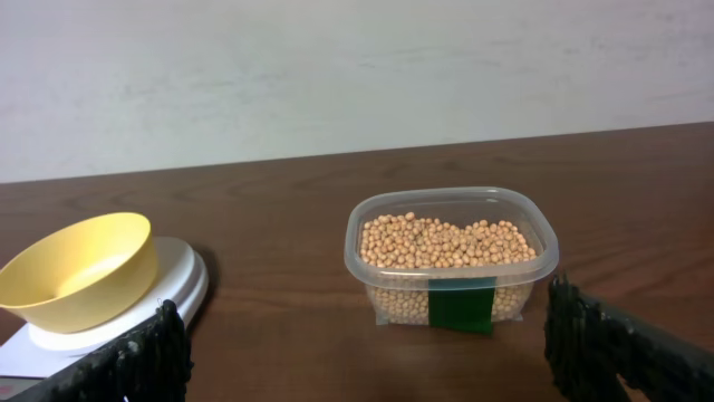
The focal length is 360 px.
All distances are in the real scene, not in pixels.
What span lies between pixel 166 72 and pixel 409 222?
48.4 centimetres

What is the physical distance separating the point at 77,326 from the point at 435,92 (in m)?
0.516

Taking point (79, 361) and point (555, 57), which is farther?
point (555, 57)

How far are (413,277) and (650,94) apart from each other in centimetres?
53.9

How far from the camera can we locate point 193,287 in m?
0.339

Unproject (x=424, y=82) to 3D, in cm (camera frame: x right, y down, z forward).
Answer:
(10.8, -18.0, 55.4)

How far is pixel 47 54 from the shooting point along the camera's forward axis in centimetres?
57.0

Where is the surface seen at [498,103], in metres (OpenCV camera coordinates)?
(0.225, -0.150, 0.562)

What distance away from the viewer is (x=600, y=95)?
54.5 centimetres

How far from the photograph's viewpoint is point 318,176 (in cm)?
55.7

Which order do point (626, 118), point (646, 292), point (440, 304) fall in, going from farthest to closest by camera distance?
point (626, 118) > point (646, 292) > point (440, 304)

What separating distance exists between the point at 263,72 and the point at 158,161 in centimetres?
26.9

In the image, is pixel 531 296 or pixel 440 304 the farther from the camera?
pixel 531 296

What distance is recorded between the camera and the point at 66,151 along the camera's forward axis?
2.171 ft

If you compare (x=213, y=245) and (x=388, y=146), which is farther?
(x=388, y=146)

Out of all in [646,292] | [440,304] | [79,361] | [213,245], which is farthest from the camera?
[213,245]

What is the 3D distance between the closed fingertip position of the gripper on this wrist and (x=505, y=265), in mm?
189

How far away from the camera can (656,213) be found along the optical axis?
1.256ft

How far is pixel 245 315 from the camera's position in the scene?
33.3cm

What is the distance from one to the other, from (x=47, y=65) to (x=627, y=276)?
0.833 metres

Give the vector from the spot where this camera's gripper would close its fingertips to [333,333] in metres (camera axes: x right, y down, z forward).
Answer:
(-0.017, 0.078, 0.209)

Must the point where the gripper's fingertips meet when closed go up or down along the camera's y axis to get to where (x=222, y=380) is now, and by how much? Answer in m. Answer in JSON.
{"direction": "down", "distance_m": 0.105}

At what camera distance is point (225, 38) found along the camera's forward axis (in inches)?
21.31

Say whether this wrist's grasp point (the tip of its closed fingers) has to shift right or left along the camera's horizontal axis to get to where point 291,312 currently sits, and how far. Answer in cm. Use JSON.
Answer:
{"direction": "left", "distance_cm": 5.6}

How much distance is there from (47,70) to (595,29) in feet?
2.763

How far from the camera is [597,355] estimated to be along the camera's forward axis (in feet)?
0.231

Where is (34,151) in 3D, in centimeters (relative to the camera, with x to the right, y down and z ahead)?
(-59.5, -8.9, 66.7)
